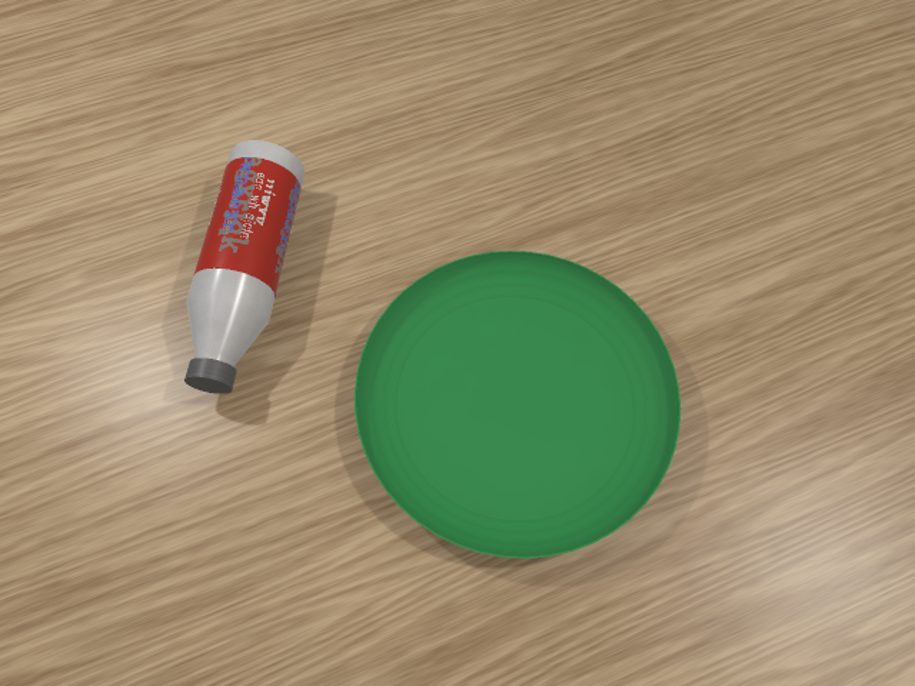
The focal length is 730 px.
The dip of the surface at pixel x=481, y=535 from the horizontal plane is 34°.
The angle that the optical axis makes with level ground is 66°.
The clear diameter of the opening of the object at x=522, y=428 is 209 millimetres.
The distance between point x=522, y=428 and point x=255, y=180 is 249 millimetres.
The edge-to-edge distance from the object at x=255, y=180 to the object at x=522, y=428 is 68 millimetres.
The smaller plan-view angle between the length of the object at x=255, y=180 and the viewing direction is 5°.
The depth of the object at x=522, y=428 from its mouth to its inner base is 21 millimetres.
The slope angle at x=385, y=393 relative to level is 28°.
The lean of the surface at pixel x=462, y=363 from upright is 90°.
